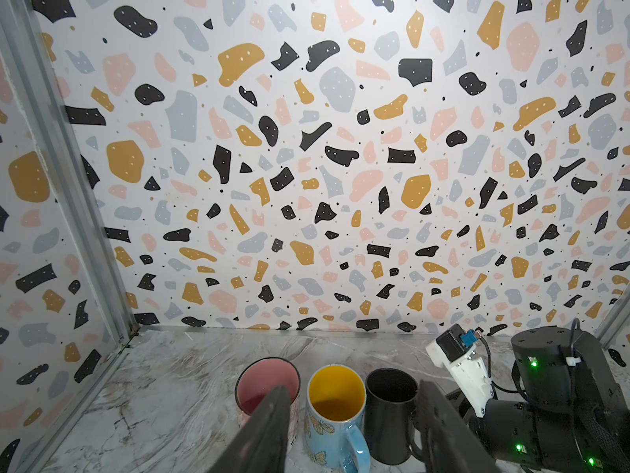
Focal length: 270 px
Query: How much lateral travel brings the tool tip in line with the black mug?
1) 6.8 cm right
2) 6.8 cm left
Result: 1
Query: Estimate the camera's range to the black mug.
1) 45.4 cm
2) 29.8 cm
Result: 1
